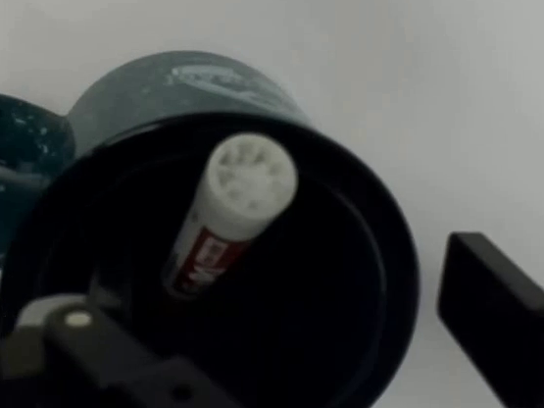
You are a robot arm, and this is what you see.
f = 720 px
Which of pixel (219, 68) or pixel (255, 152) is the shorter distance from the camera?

pixel (255, 152)

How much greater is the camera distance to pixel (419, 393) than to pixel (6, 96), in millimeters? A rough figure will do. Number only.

97

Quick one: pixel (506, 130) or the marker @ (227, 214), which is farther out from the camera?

pixel (506, 130)

